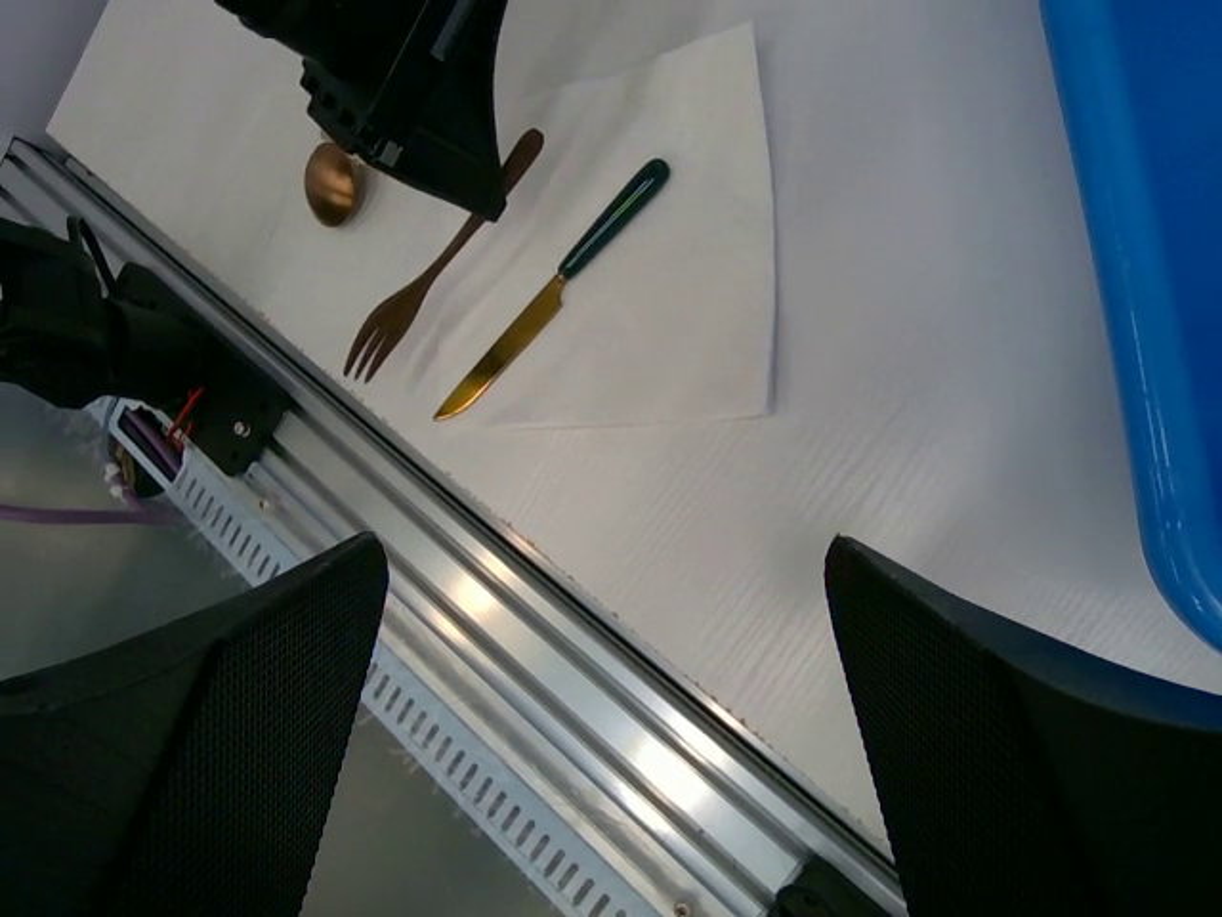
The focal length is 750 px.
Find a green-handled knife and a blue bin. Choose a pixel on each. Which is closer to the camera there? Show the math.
Green-handled knife: pixel (642, 190), depth ≈ 40.2 cm
Blue bin: pixel (1121, 100), depth ≈ 21.7 cm
Compare the depths: 21.7 < 40.2
Closer to the camera: blue bin
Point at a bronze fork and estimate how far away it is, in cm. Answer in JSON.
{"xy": [388, 323], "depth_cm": 46.4}
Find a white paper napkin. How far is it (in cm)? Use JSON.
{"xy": [659, 339], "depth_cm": 39.8}
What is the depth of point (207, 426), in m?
0.510
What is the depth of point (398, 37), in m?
0.284
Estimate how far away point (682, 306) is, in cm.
39.4
